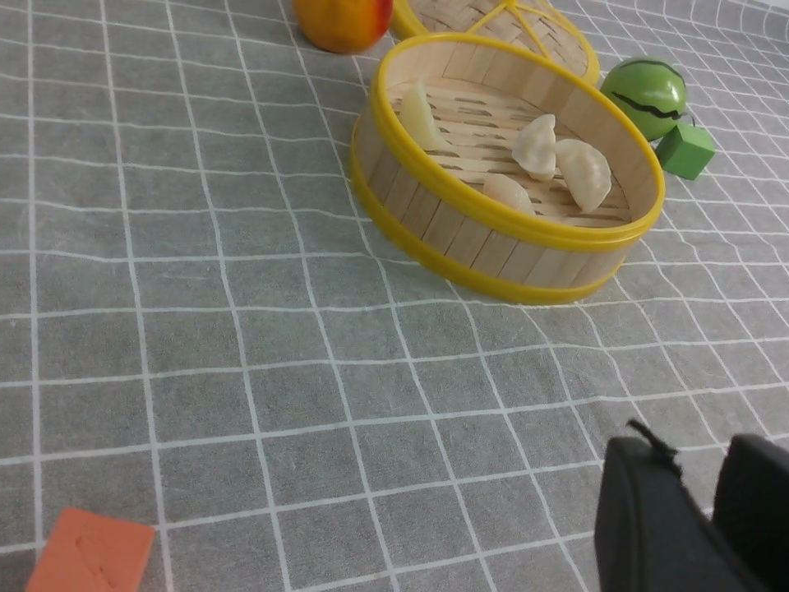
the whitish dumpling near x=581, y=161 breadth (cm): 3.1
depth order the whitish dumpling near x=581, y=161 vs the orange block - farther: whitish dumpling
the whitish dumpling near x=581, y=161 major axis length (cm): 5.3
real distance the whitish dumpling near x=581, y=161 to the orange block near x=95, y=553 (cm): 40.2
